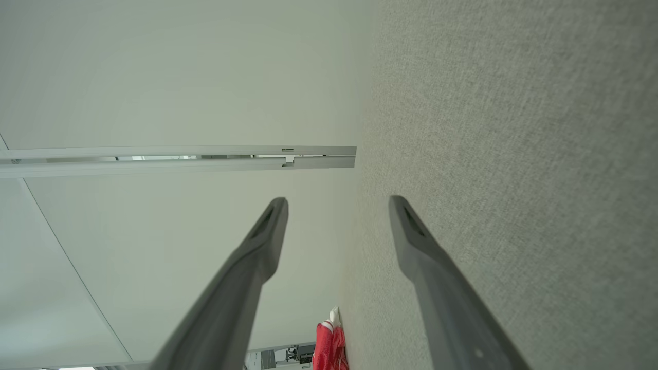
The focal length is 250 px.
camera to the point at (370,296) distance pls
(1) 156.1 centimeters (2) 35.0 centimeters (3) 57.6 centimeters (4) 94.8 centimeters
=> (2)
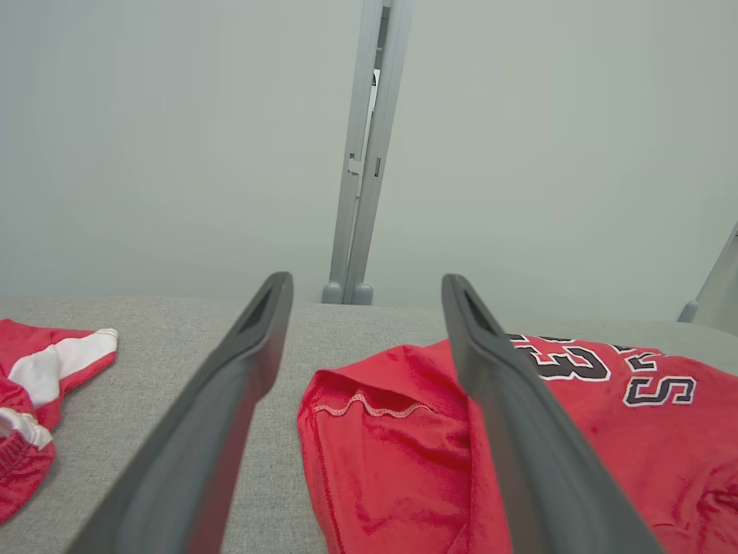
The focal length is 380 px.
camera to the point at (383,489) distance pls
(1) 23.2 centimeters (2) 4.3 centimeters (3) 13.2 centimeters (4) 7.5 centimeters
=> (1)
